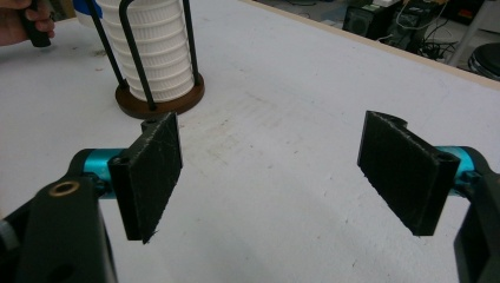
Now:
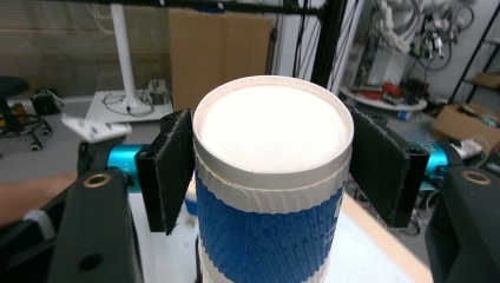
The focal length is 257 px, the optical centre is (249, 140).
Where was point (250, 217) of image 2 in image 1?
moved
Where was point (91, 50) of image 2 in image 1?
out of view
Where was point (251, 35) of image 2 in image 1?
out of view
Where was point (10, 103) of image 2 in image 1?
out of view
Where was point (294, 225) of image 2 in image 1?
moved
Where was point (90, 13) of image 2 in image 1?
out of view
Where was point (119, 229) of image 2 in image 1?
on the gripper
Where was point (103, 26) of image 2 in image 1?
out of view
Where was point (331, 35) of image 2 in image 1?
out of view
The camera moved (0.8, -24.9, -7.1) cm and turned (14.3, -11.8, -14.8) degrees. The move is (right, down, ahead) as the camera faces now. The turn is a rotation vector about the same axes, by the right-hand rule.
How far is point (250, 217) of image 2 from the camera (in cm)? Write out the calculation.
In image 1: it moved, so can't triangulate
Estimated depth ≈ 8.3 cm
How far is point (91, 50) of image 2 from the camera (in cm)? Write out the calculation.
In image 1: out of view, so can't triangulate
Estimated depth ≈ 225.5 cm
